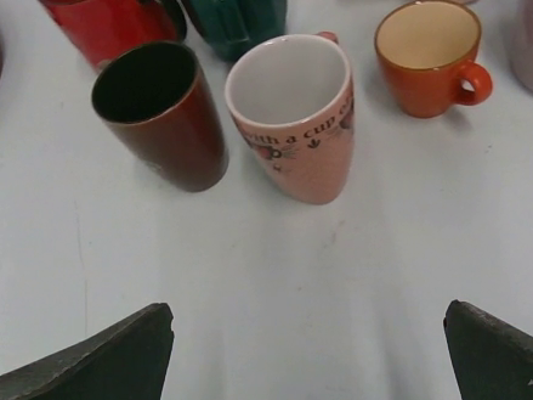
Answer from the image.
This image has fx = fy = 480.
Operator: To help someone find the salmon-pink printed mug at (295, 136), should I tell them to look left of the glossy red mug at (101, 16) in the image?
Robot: no
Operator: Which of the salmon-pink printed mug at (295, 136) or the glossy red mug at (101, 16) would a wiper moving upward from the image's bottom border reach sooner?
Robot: the salmon-pink printed mug
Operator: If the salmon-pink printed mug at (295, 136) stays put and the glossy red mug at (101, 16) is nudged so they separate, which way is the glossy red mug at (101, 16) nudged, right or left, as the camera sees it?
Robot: left
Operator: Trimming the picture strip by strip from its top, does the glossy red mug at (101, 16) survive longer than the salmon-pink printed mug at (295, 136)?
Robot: no
